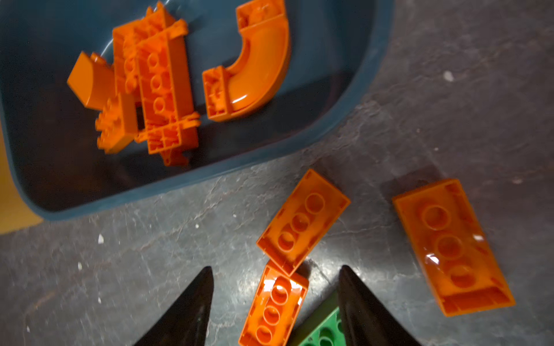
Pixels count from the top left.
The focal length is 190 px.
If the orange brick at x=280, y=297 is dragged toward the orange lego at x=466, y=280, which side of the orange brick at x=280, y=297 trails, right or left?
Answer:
Left.
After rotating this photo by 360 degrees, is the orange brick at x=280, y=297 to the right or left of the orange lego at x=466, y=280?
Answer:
Left.
